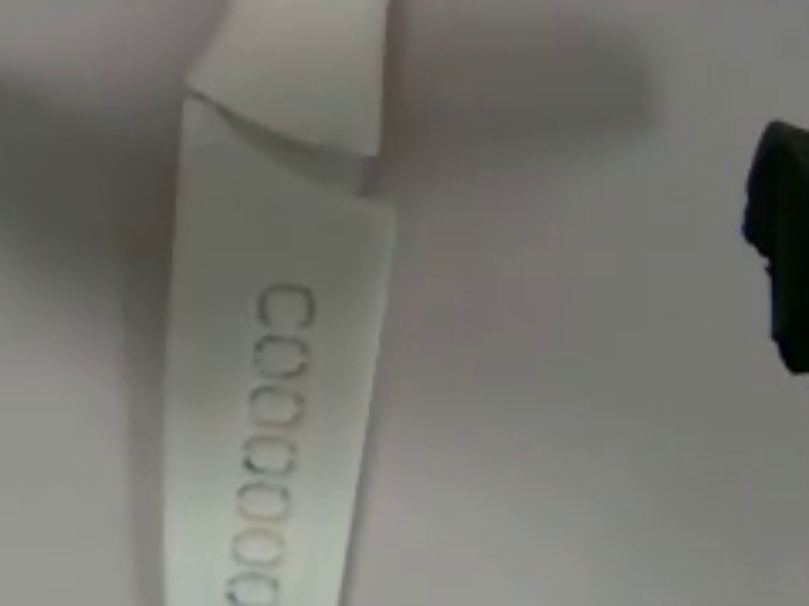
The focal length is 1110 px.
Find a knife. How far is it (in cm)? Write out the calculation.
Pixel: (282, 228)
Edge pixels: (181, 161), (367, 174)
Size in pixels = √((367 - 181)² + (174 - 161)²) = 186 px
True size ≈ 2.3 cm
Distance = focal length · true size / size in pixels = 1110 · 2.3 / 186 = 13.7 cm
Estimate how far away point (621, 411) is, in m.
0.15
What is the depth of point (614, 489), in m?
0.16
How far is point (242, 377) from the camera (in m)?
0.14
